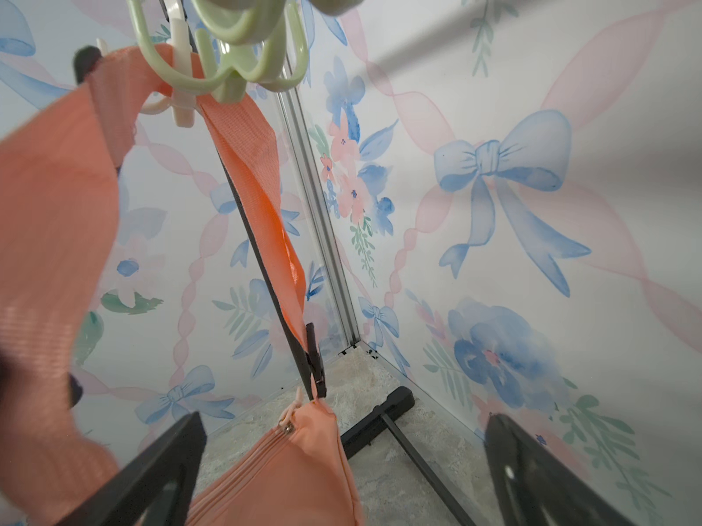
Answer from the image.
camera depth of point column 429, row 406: 20.0 in
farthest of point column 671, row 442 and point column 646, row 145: point column 671, row 442
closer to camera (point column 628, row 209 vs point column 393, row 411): point column 628, row 209
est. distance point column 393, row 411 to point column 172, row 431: 18.2 in
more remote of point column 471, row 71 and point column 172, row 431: point column 471, row 71
